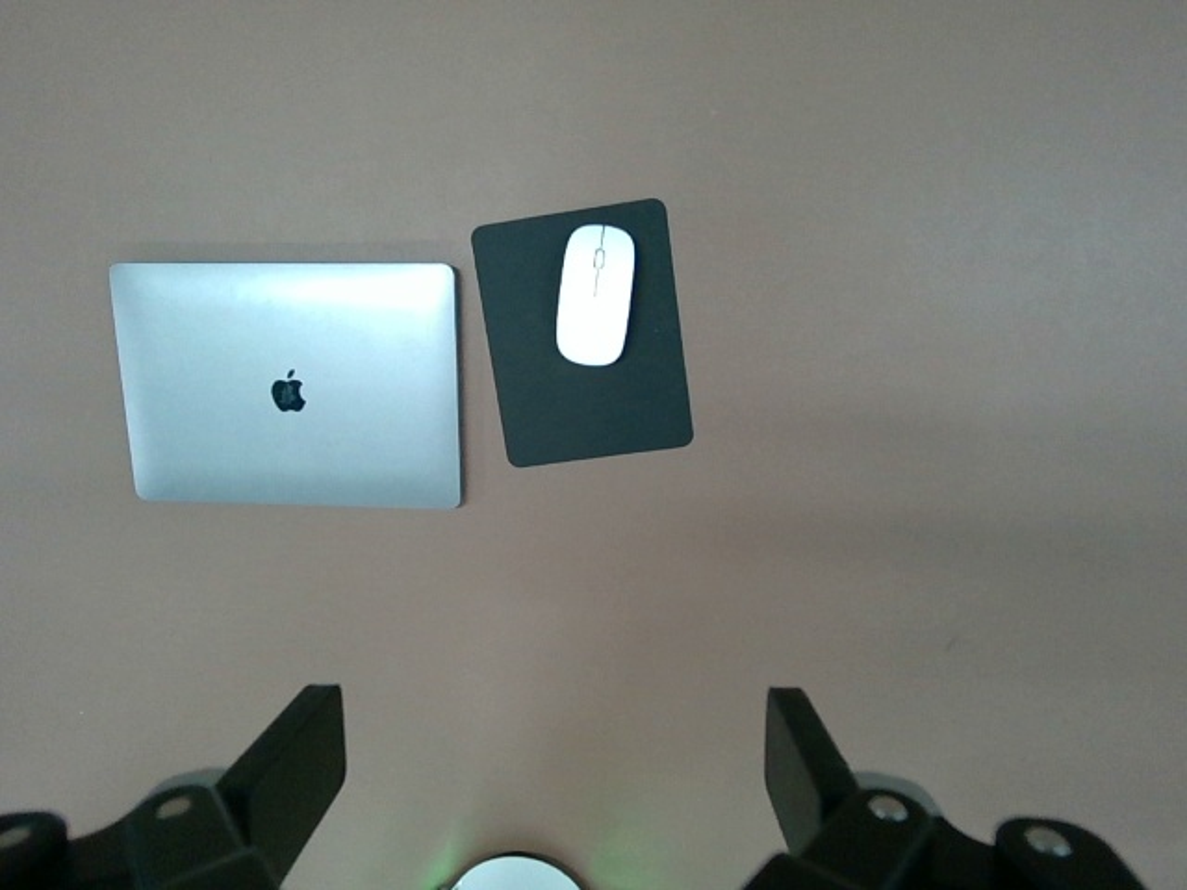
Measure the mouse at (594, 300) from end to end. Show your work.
Actual size ≈ 11.2 cm
Edge pixels: (587, 364), (603, 226)
Apparent size = √((603 - 587)² + (364 - 226)²) = 139 px
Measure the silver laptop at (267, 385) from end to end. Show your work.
Actual size ≈ 30.3 cm
Edge pixels: (123, 385), (457, 385)
Apparent size = 457 - 123 = 334 px
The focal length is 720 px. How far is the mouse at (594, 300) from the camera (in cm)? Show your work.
Depth = focal length · actual size / apparent size = 720 · 11.2 / 139 = 58.0 cm
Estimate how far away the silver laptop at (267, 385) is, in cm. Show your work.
Depth = focal length · actual size / apparent size = 720 · 30.3 / 334 = 65.3 cm
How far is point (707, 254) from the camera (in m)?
0.592
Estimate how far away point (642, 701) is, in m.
0.672
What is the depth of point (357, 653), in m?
0.679
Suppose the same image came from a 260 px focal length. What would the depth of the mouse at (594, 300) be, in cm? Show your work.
Depth = focal length · actual size / apparent size = 260 · 11.2 / 139 = 20.9 cm
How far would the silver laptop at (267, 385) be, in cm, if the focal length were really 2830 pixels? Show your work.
Depth = focal length · actual size / apparent size = 2830 · 30.3 / 334 = 256.7 cm
